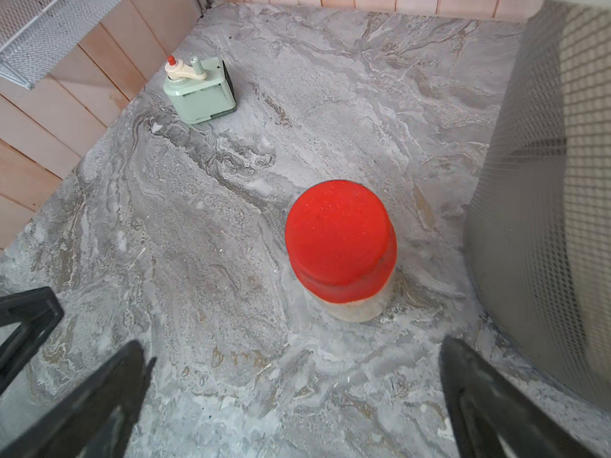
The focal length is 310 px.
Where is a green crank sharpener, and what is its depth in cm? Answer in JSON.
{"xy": [197, 86], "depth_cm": 41.1}
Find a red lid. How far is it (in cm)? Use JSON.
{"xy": [340, 236], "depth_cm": 18.4}
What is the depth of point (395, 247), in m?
0.19
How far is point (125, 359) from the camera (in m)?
0.08
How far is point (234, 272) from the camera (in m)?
0.34
